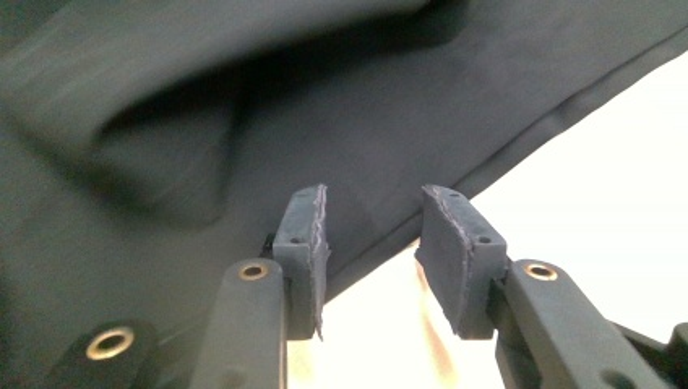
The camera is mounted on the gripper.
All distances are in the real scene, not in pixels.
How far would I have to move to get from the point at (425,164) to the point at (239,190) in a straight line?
8.6 centimeters

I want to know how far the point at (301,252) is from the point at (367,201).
7.6 centimeters

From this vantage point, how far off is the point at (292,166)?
16.6 centimeters

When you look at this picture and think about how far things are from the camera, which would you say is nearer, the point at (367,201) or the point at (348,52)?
the point at (367,201)

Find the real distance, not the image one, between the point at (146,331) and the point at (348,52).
15.8 centimeters

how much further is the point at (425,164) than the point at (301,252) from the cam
8.2 centimeters

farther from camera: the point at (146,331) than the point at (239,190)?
no

